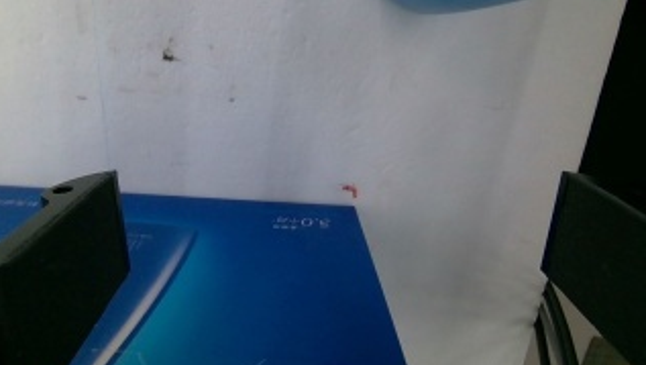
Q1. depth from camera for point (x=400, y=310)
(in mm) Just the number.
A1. 322

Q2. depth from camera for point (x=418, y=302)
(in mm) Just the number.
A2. 321

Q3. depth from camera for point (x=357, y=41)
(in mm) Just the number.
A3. 254

